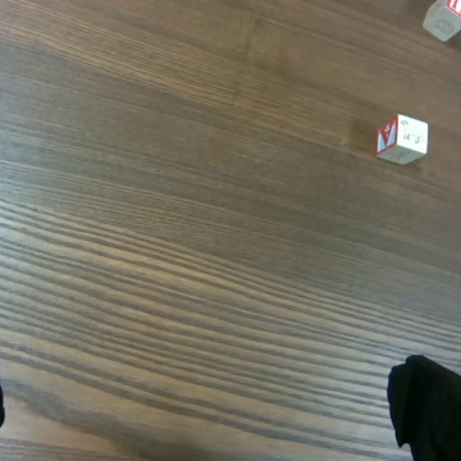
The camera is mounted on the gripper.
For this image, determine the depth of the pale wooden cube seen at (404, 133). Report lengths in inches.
Depth: 14 inches.

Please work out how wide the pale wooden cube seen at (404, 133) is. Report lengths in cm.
Approximately 4 centimeters.

